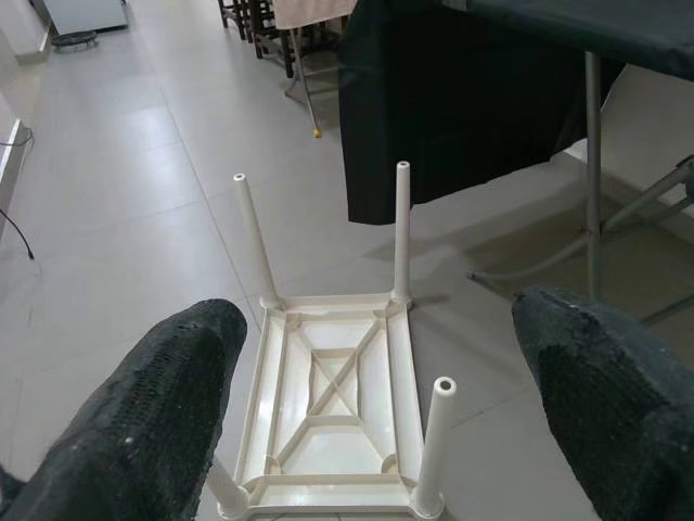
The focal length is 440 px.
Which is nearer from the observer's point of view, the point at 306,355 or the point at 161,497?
the point at 161,497

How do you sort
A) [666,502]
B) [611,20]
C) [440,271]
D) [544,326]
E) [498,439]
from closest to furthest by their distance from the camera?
[666,502] → [544,326] → [611,20] → [498,439] → [440,271]

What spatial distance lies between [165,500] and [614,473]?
69mm

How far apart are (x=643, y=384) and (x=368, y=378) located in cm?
92.4

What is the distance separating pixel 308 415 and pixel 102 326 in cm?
63.0

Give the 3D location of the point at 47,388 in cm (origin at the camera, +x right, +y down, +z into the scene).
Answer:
(-70.6, 28.2, 101.2)

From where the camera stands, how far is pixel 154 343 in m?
0.08

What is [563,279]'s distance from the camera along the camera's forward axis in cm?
117.3

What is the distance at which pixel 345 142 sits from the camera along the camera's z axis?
3.362 feet

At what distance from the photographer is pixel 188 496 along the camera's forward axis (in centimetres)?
7.3

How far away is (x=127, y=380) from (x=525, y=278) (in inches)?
48.03

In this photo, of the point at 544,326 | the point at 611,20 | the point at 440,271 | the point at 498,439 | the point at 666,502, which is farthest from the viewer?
the point at 440,271

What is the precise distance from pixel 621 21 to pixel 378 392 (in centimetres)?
74.0

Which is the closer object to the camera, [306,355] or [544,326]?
[544,326]

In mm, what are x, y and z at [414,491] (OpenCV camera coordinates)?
(104, 390, 765)

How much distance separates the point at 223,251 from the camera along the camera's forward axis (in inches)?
52.70

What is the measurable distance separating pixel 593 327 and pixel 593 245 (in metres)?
0.86

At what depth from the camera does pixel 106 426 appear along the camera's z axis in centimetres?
6.1

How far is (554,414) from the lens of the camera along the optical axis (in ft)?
0.28

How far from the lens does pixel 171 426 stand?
67 mm

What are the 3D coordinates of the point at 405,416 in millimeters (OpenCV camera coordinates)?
(101, 303, 889)

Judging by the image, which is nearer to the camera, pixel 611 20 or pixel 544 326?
pixel 544 326

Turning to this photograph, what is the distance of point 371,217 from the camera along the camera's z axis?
112.9cm
